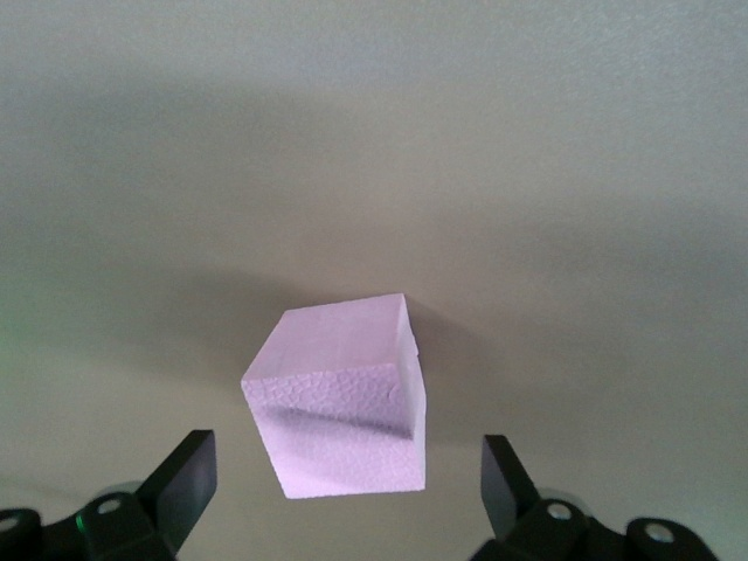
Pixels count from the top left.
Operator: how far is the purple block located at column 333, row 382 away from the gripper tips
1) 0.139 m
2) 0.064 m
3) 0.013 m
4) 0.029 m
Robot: 4
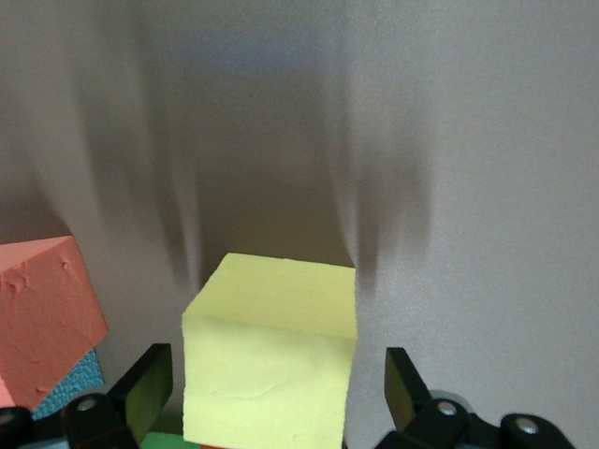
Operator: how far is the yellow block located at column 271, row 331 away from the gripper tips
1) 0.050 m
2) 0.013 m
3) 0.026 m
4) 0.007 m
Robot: 1
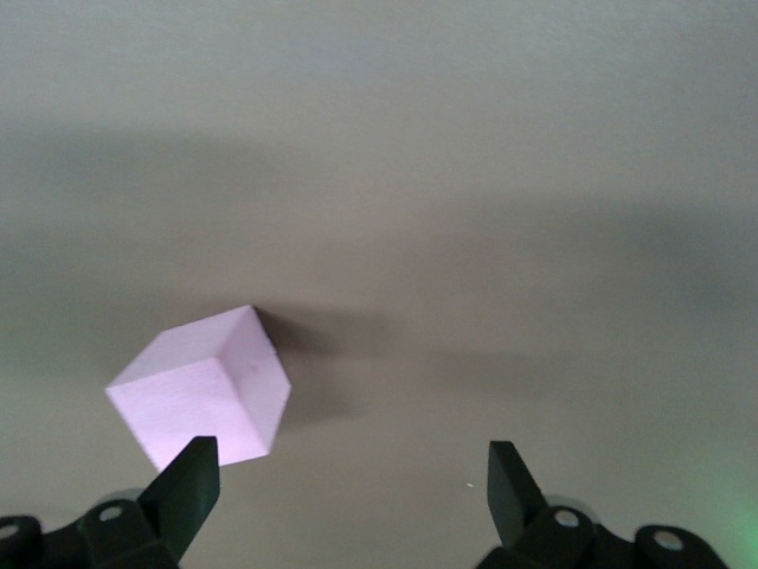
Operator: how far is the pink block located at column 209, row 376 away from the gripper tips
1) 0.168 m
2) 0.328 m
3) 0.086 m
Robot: 3
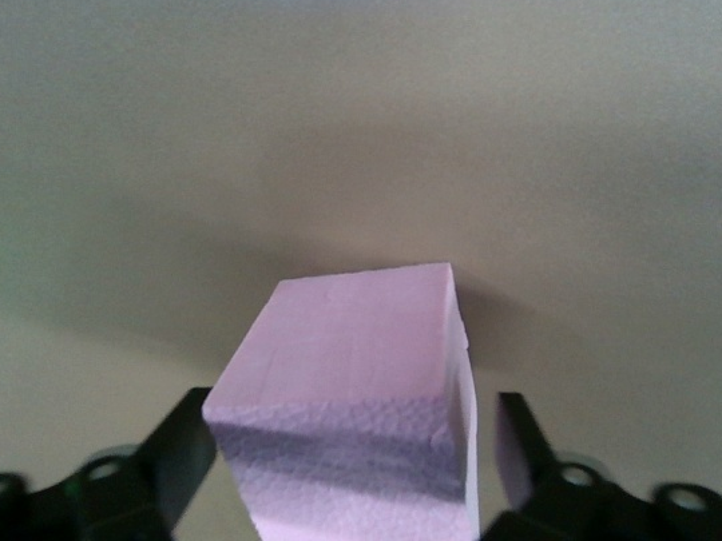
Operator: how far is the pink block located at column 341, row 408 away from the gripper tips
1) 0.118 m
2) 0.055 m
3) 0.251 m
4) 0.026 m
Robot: 2
